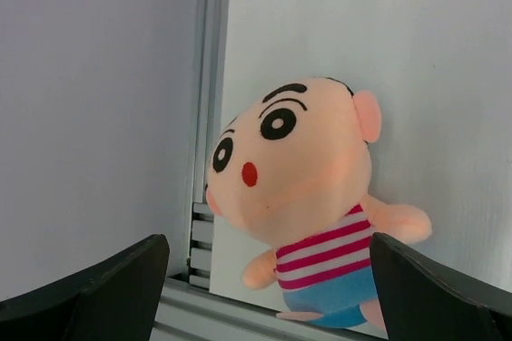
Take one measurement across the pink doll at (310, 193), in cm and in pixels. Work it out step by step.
Actual size: about 15.0 cm
Edges: (267, 95), (367, 320)
Size in pixels = sqrt((367 - 267)^2 + (320 - 95)^2) = 246 px
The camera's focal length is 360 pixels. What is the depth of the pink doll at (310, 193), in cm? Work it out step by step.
Distance = focal length * actual size / size in pixels = 360 * 15.0 / 246 = 22.0 cm
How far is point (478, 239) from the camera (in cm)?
23.3
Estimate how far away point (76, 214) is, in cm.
30.7
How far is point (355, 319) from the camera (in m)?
0.218
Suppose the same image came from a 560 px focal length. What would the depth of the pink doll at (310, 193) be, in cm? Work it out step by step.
Distance = focal length * actual size / size in pixels = 560 * 15.0 / 246 = 34.1 cm
